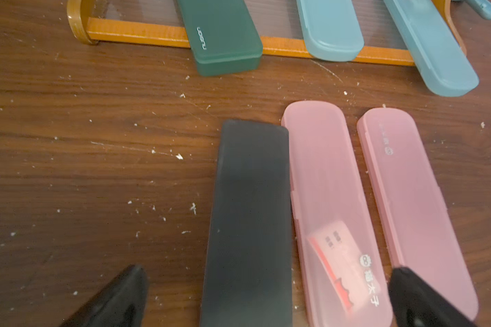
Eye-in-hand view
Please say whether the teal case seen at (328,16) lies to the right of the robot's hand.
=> yes
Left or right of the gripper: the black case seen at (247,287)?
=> Pretty sure it's left.
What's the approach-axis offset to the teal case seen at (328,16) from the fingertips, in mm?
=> 268 millimetres more.
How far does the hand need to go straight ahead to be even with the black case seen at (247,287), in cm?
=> About 4.7 centimetres along the axis.
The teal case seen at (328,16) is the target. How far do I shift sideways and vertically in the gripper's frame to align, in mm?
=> Move the gripper 69 millimetres to the right and 85 millimetres up.
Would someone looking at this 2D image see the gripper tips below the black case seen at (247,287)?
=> No.
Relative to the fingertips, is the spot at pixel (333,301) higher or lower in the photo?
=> The spot at pixel (333,301) is lower in the photo.
